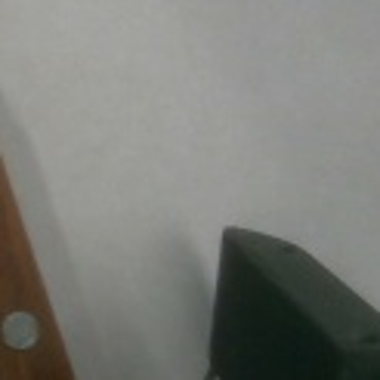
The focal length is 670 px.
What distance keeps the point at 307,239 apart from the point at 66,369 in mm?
54

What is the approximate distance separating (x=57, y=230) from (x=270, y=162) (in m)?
0.039

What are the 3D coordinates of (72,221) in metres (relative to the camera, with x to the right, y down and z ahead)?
(-0.020, 0.005, 0.117)

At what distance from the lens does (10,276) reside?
8.6 cm

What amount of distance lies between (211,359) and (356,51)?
6.1 cm

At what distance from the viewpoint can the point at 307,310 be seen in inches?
3.11

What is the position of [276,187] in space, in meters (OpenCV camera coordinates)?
(0.014, 0.000, 0.125)

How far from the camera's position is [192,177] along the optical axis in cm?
12.2

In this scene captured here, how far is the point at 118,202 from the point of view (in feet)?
0.390

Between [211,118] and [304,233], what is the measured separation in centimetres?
2.5

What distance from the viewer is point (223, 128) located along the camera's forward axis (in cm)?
12.5

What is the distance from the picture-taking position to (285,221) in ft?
0.408

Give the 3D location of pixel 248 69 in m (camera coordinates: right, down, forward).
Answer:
(0.009, -0.021, 0.127)

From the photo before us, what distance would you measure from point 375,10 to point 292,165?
32 millimetres

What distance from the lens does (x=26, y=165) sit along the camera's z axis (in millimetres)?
116

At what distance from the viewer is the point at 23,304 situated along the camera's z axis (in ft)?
0.283

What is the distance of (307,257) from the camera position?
0.299 feet

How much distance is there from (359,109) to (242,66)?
0.022m
